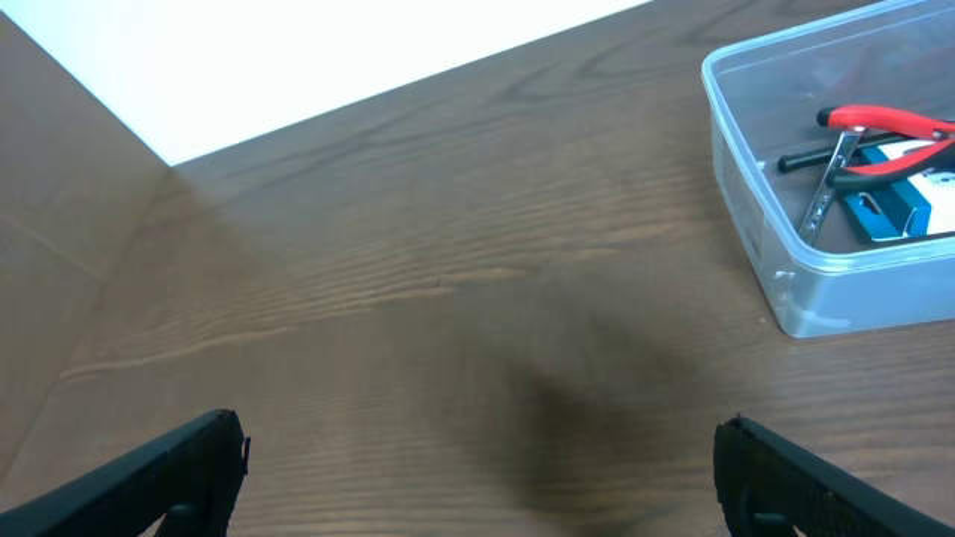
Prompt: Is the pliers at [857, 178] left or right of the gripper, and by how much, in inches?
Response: 9.2 to the right

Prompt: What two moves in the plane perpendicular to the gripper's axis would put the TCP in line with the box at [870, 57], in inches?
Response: 10.2 to the right, then 2.3 up

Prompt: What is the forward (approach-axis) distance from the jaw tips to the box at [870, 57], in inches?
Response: 11.0

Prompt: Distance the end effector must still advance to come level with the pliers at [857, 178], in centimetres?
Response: 22.2

